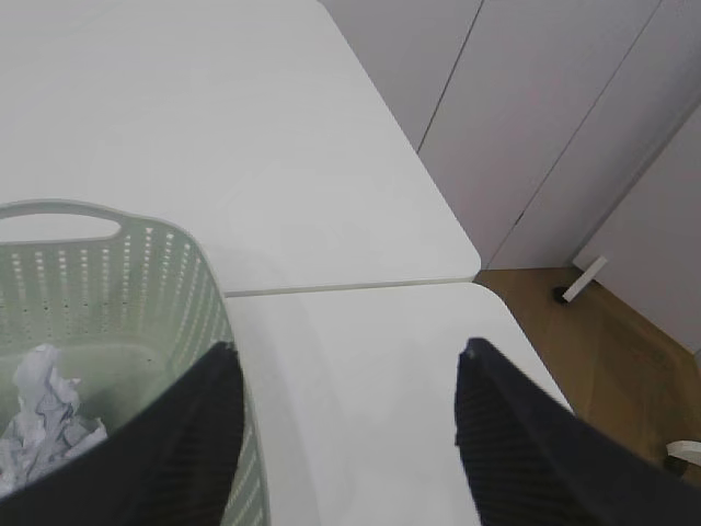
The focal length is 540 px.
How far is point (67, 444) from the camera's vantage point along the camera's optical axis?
238mm

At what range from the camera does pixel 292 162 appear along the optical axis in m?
0.53

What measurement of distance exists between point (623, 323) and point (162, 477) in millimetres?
1675

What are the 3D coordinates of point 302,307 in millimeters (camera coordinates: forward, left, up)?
(401, 37, -49)

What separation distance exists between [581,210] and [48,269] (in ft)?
4.60

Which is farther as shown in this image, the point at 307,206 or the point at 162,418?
the point at 307,206

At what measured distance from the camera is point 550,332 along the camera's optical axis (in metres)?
1.43

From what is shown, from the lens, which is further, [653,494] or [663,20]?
[663,20]

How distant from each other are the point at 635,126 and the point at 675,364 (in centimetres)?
67.2

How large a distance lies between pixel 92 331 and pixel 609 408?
1.29 meters

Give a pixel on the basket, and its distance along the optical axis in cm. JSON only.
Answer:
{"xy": [165, 275], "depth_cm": 31.4}

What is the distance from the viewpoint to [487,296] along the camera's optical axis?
466 millimetres

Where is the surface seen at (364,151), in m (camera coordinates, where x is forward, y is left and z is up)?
(0.578, -0.012, 0.097)

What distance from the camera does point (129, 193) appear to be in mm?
439

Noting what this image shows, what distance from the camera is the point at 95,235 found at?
1.299 feet

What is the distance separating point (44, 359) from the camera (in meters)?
0.23

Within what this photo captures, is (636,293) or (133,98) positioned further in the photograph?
(636,293)

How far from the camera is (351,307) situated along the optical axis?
414 mm

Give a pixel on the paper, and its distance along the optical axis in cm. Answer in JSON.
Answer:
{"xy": [44, 421], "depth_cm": 22.6}
